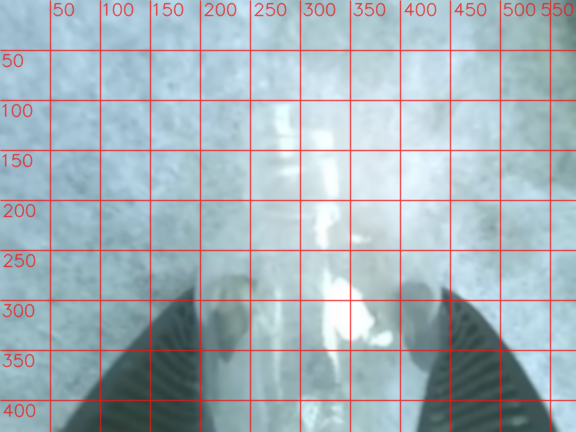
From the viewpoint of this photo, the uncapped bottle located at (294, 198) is 0.101 metres away.
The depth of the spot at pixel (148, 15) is 0.098 metres.
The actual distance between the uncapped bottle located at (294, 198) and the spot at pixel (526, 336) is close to 0.061 metres.
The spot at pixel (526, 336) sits 0.119 metres from the camera.
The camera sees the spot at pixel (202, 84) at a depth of 0.102 metres.
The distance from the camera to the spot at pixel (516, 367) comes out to 0.089 metres.
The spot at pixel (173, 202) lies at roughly 0.114 metres from the camera.
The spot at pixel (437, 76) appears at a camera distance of 0.096 metres.
